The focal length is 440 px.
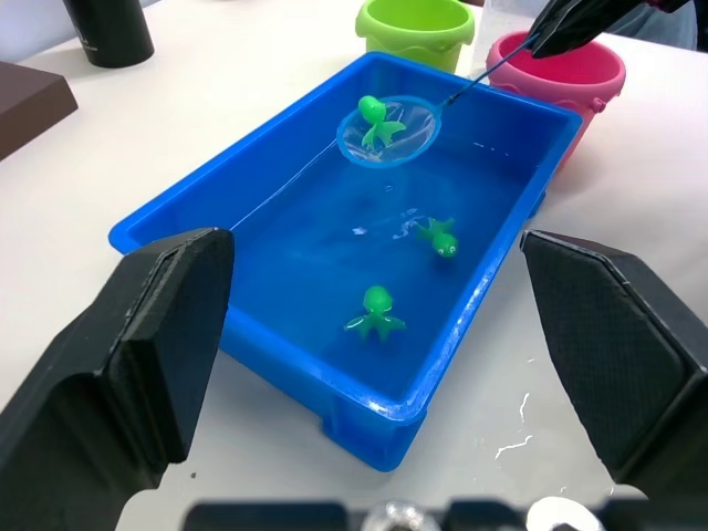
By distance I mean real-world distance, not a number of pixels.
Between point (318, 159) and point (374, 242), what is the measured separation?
9.9 cm

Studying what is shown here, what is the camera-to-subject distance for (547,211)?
0.360 metres

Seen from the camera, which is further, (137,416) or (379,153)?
(379,153)

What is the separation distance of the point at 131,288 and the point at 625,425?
7.9cm

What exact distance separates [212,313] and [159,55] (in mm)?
573

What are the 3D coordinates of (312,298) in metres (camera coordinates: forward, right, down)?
(0.284, -0.027, 0.023)

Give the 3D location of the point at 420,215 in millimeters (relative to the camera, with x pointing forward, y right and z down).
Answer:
(337, 52, -37)

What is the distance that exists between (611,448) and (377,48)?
1.360 ft

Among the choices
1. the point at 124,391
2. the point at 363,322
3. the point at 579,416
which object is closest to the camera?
the point at 124,391

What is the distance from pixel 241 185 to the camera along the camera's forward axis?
29.6 cm

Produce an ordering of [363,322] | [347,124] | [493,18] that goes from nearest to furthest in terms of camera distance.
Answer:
1. [363,322]
2. [347,124]
3. [493,18]

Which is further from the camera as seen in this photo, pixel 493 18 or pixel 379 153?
pixel 493 18

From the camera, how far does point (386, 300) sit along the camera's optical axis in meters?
0.270

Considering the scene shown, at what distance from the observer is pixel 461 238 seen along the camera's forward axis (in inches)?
12.64

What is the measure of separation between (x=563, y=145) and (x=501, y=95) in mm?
73

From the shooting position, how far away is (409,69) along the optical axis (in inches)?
14.58

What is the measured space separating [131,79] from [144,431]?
21.66 inches

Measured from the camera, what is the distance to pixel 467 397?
0.251 m

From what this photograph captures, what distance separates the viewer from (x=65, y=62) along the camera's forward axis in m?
0.525

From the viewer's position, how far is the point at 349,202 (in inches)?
13.58

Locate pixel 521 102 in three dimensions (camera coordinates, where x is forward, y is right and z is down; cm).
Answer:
(33.5, 13.0, -12.5)

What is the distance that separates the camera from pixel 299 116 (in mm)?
318

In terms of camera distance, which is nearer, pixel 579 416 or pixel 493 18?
pixel 579 416
